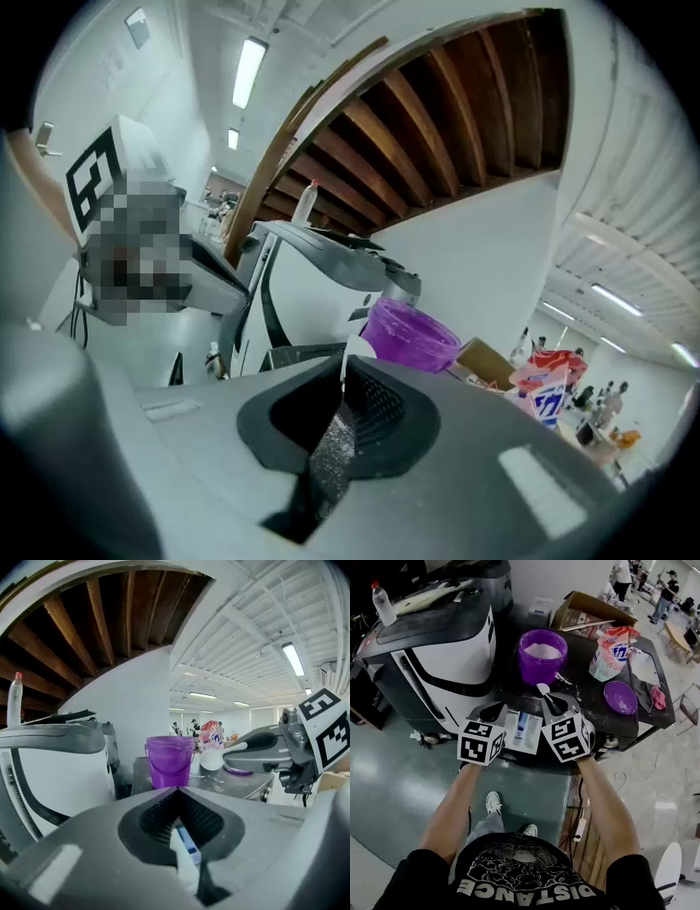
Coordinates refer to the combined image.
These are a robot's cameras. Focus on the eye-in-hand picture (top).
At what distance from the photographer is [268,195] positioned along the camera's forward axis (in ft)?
4.46

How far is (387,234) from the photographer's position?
1.77 meters

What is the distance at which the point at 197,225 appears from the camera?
2916mm

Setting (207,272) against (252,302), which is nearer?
(207,272)

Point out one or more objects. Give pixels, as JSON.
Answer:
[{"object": "white plastic scoop", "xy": [351, 350]}]

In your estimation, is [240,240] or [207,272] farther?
[240,240]

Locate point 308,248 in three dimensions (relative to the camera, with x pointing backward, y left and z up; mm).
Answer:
(-517, 124, 83)

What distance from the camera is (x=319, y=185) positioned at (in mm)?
1251

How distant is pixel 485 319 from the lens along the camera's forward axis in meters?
1.04

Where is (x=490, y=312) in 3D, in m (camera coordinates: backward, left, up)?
(-1.031, -1.096, -0.291)

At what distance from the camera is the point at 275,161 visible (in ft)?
3.80

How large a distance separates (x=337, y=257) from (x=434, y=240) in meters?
1.25

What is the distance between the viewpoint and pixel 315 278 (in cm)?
49.3

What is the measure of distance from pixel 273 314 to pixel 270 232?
320 mm

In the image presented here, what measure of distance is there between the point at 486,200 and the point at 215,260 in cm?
174.3

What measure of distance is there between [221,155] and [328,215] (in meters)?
4.06

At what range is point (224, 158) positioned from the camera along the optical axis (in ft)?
10.13

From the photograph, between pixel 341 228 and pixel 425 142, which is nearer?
pixel 425 142
